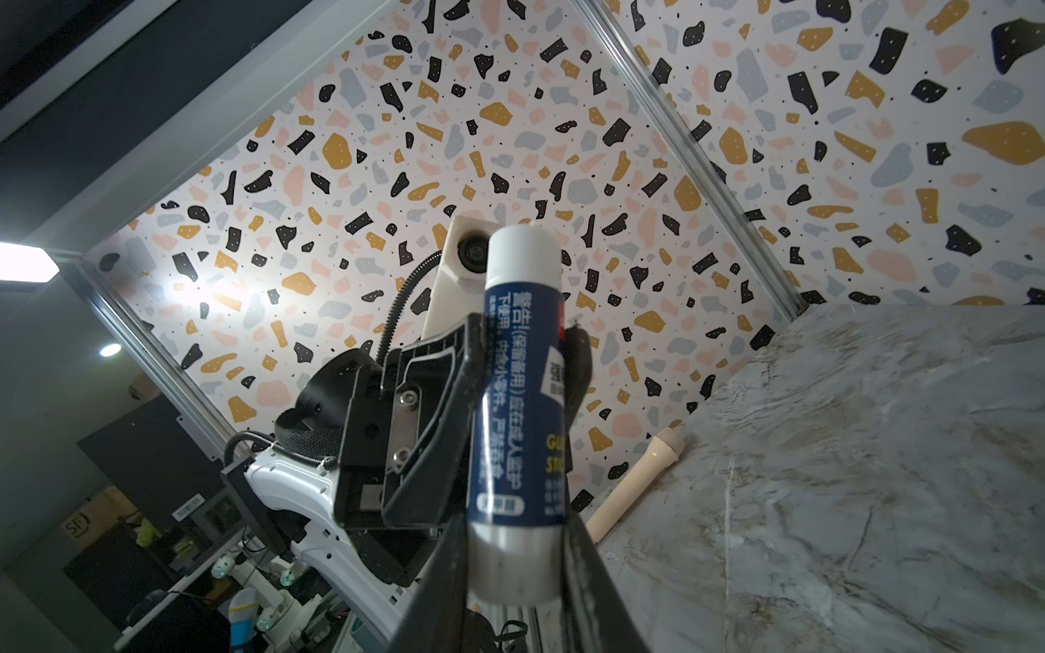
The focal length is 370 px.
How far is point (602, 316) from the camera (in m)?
0.76
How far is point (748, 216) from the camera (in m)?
0.73
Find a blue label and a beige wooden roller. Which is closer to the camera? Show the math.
Blue label: pixel (520, 396), depth: about 9.2 cm
Beige wooden roller: pixel (633, 486), depth: about 60.4 cm
Comparison: 9.2 < 60.4
Closer: blue label
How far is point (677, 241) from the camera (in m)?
0.76
